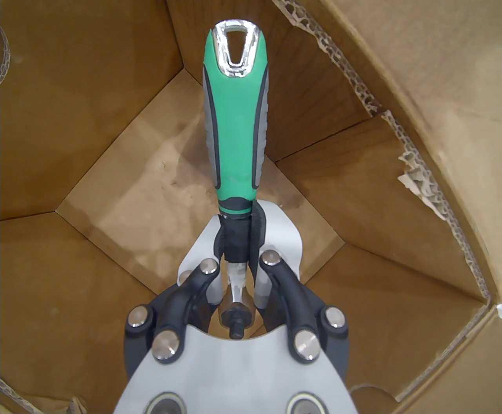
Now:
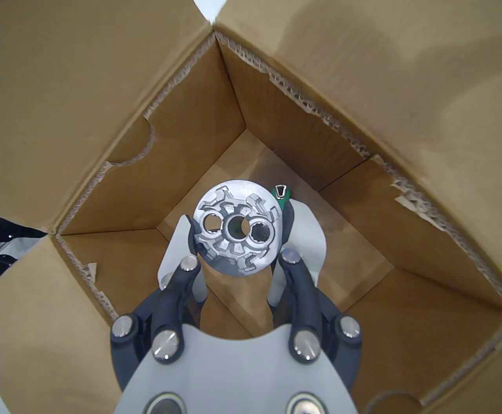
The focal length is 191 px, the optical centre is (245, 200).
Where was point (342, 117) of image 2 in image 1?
[351, 42]
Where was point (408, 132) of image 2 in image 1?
[435, 83]
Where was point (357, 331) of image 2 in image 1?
on the gripper
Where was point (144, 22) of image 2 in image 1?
out of view
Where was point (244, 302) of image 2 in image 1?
hidden
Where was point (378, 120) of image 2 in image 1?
[401, 57]
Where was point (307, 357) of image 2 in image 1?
on the gripper
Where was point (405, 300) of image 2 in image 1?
[361, 279]
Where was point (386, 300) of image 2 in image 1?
[340, 278]
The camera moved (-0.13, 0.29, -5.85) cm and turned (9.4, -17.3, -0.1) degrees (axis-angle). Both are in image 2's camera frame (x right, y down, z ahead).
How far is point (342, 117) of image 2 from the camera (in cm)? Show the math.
In image 1: (351, 42)
Lens distortion: too large to triangulate
Depth by eye ≈ 12.2 cm
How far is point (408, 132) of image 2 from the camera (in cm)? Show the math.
In image 1: (435, 83)
Lens distortion: too large to triangulate
Depth by eye ≈ 11.0 cm
